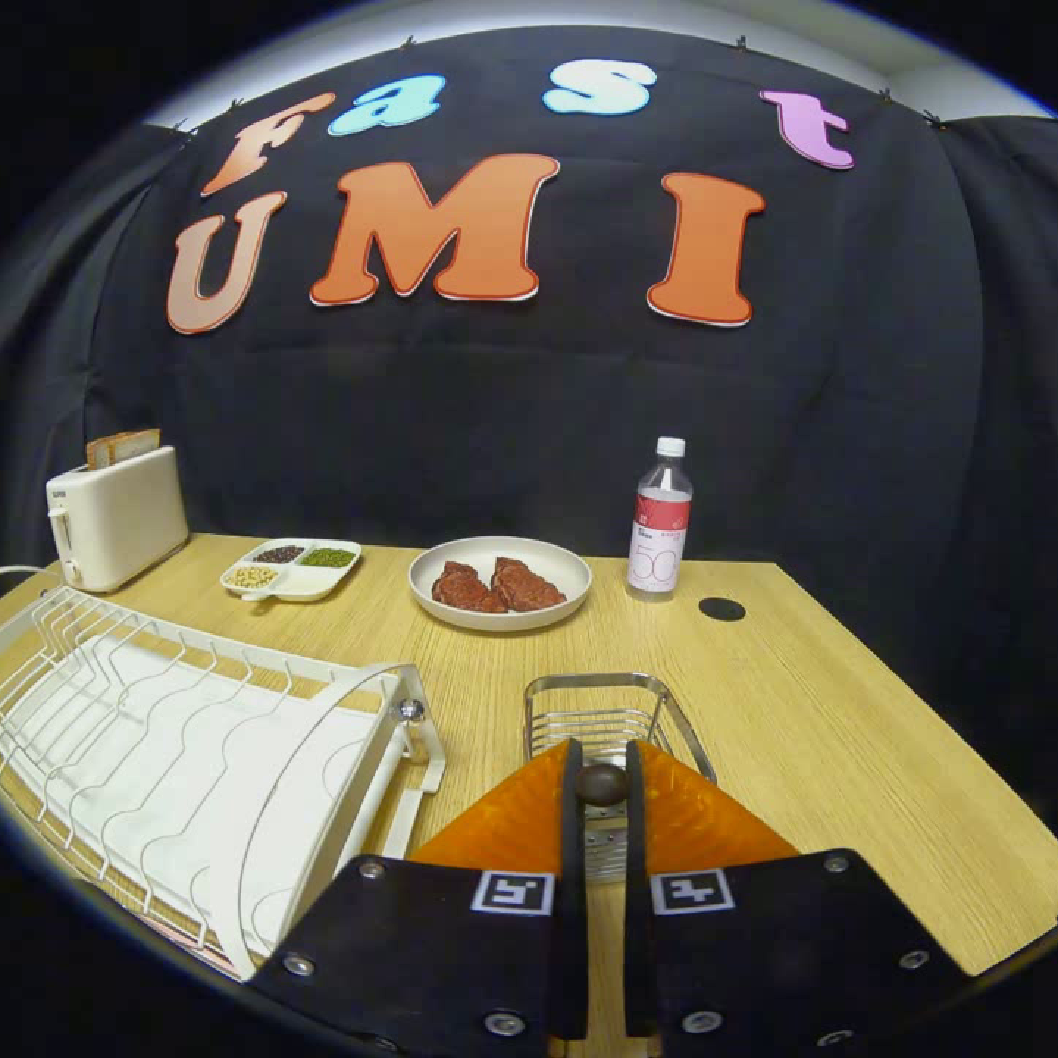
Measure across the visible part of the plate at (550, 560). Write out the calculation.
Actual span ≈ 18.9 cm
Edge pixels: (409, 584), (591, 584)
Span in the image = 591 − 409 = 182 px
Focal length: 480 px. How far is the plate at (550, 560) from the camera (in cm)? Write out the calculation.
Depth = focal length × actual span / span in the image = 480 × 18.9 / 182 = 49.8 cm
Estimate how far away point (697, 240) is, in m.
0.527
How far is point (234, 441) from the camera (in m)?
0.598
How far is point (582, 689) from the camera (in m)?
0.346
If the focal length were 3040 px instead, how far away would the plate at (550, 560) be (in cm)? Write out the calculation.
Depth = focal length × actual span / span in the image = 3040 × 18.9 / 182 = 315.7 cm
